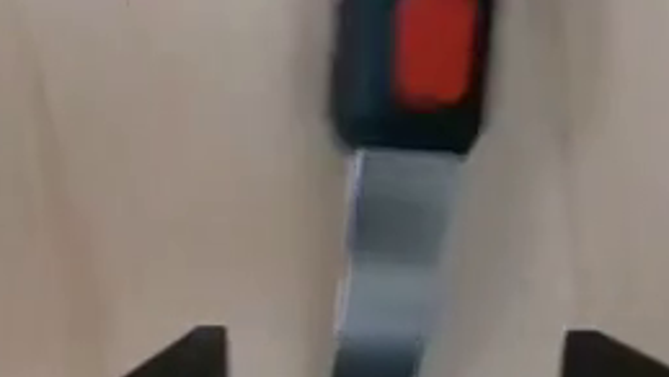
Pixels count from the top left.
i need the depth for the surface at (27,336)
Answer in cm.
By my estimate, the surface at (27,336) is 14.2 cm from the camera.

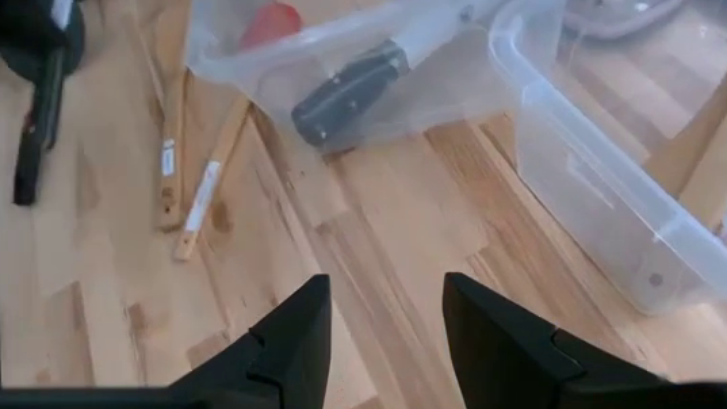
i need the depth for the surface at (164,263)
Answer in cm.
By my estimate, the surface at (164,263) is 39.9 cm from the camera.

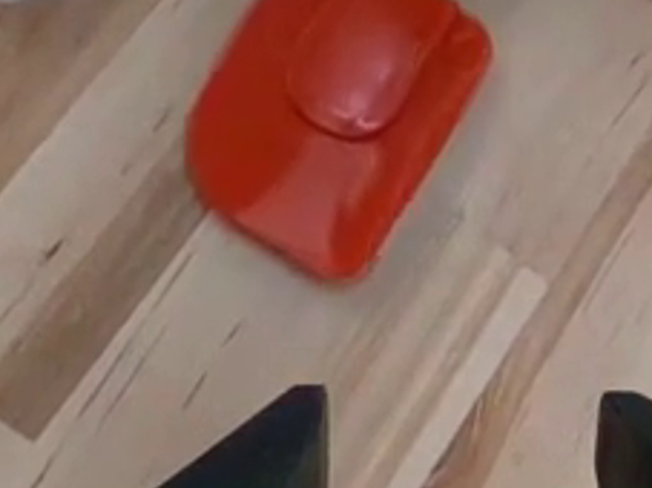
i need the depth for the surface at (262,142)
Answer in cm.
By my estimate, the surface at (262,142) is 24.3 cm from the camera.

